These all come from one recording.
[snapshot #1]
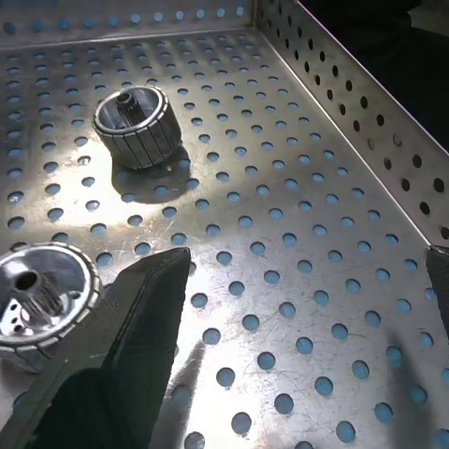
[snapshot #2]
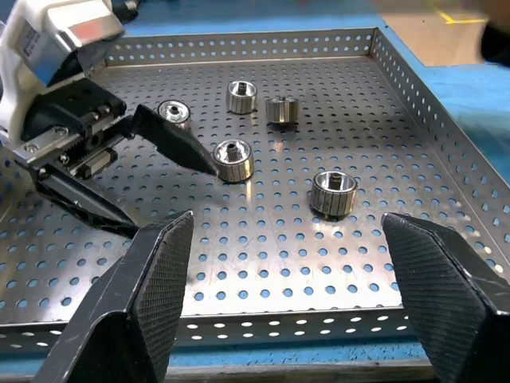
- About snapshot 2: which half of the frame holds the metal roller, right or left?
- Right
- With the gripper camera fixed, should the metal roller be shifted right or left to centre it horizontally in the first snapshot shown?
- Right
